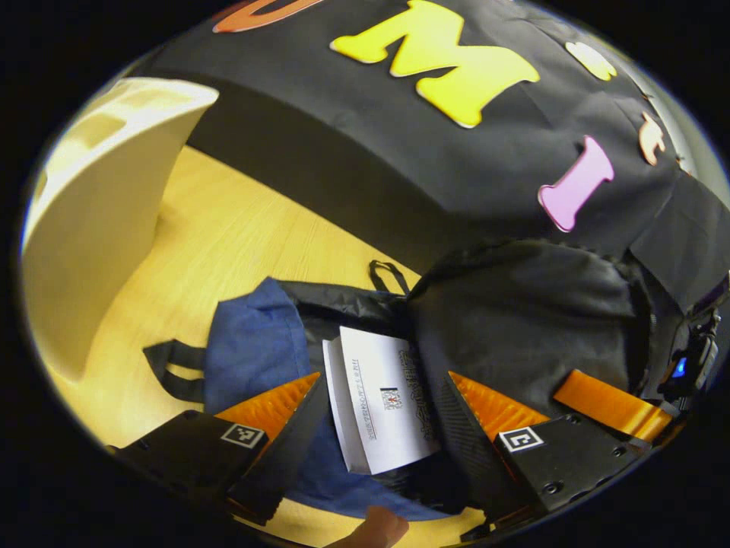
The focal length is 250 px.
How long would a straight line from the spot at pixel (x=537, y=416) to the spot at pixel (x=393, y=261) be? Report lengths in mm.
Answer:
518 millimeters
How long would a straight line from the spot at pixel (x=439, y=246) to the spot at pixel (x=369, y=165) be? Report lengths in mm.
Answer:
262 millimeters
How long would a straight line from the spot at pixel (x=312, y=124) to the spot at pixel (x=385, y=152) be? Report lengths in mm.
Answer:
150 millimeters
The spot at pixel (x=295, y=156) is less than 870 millimeters from camera, true? Yes or no?
Answer:
yes
Please identify which of the spot at pixel (x=385, y=152) and the spot at pixel (x=393, y=261) is nearest the camera.
Answer:
the spot at pixel (x=385, y=152)
Which sits in front relative to the camera, the spot at pixel (x=439, y=246) or the spot at pixel (x=312, y=124)?
Answer:
the spot at pixel (x=312, y=124)
Which is the more faraway one, the spot at pixel (x=369, y=165) or the spot at pixel (x=537, y=416)?
Answer:
the spot at pixel (x=369, y=165)
